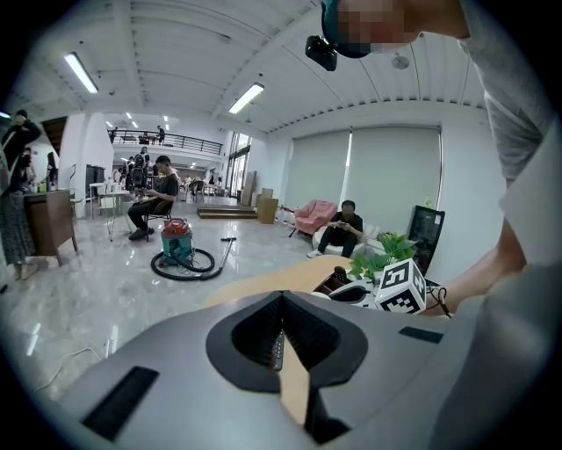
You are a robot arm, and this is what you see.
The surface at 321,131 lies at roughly 2.744 meters from the camera.
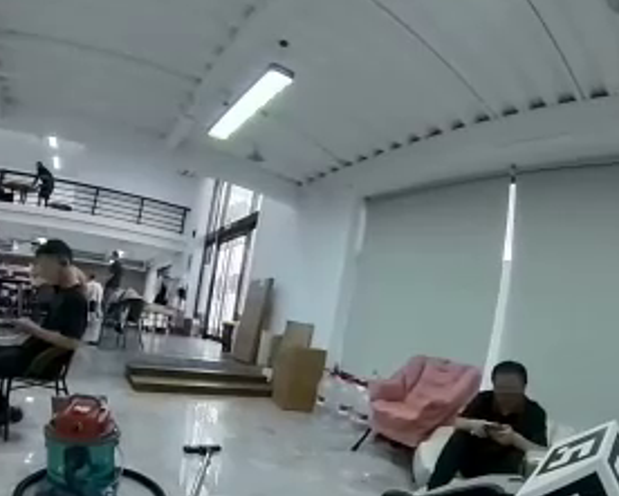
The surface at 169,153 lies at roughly 3.972 meters from the camera.
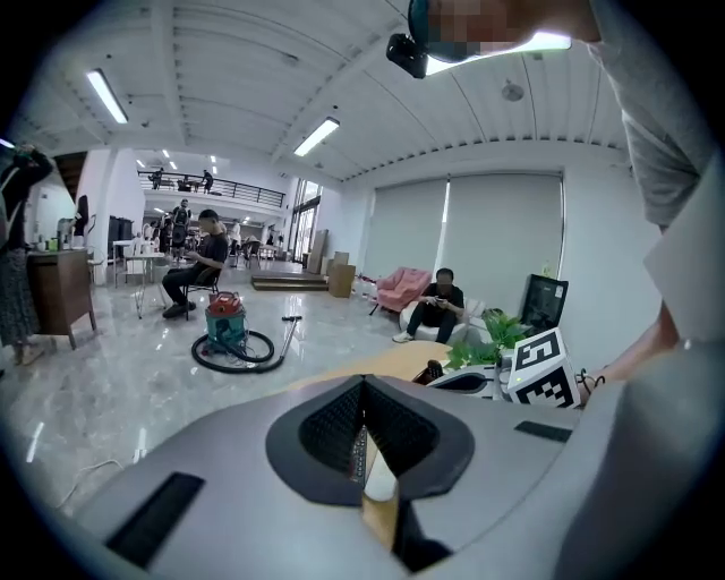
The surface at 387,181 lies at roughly 3.169 meters from the camera.
